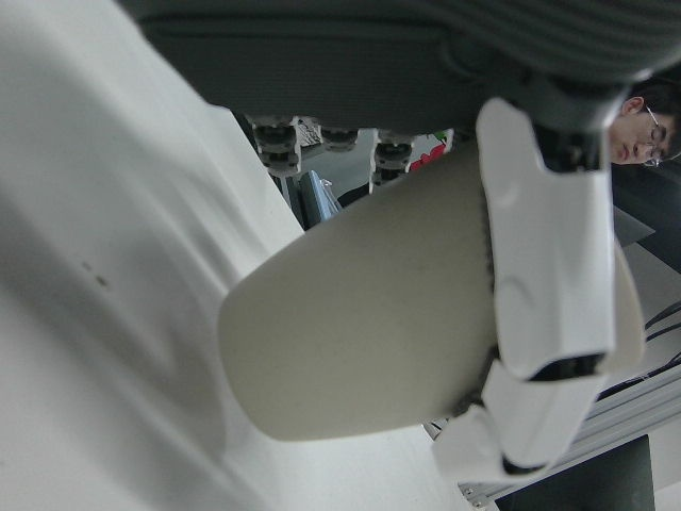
the spot at pixel (76, 247) distance from the cup at (363, 340): 81 mm
